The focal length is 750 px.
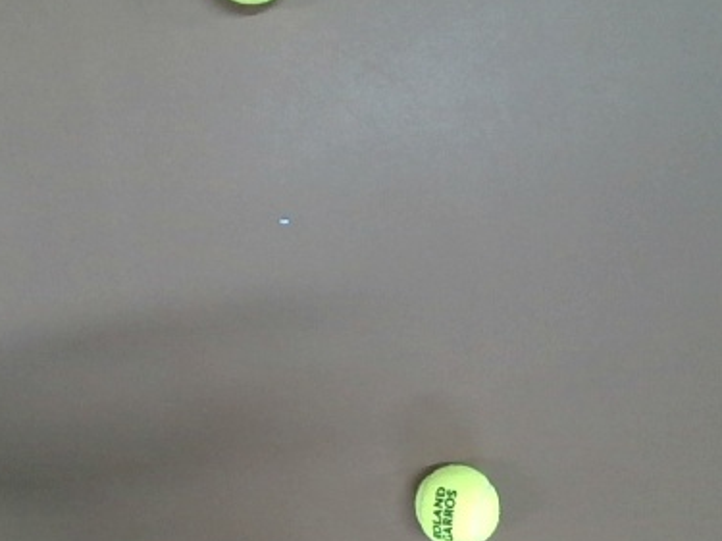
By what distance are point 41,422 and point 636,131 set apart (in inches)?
21.71

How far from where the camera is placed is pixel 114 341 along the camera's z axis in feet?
2.007

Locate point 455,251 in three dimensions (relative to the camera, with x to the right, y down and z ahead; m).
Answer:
(0.077, -0.015, 0.625)

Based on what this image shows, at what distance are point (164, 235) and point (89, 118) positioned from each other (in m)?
0.110

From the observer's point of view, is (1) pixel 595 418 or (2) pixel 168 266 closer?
(2) pixel 168 266

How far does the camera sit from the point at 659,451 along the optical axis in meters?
0.660

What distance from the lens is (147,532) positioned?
633 mm

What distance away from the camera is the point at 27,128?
58.7 centimetres

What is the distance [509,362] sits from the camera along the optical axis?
64.0cm

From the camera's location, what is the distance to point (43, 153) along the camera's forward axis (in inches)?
23.22

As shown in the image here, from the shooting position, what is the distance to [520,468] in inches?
25.67

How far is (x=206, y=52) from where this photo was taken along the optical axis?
0.592 metres

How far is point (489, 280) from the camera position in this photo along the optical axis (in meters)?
0.630

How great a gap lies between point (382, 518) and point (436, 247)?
0.243 m

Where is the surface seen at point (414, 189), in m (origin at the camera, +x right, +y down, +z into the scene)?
(0.043, -0.065, 0.617)

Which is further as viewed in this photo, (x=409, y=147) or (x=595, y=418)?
(x=595, y=418)

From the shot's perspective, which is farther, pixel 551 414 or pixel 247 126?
pixel 551 414

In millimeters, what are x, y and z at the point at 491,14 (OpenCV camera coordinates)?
(101, -200, 606)

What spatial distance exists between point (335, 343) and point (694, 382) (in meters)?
0.309

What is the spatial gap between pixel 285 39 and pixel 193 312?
9.12 inches

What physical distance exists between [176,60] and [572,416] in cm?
44.3
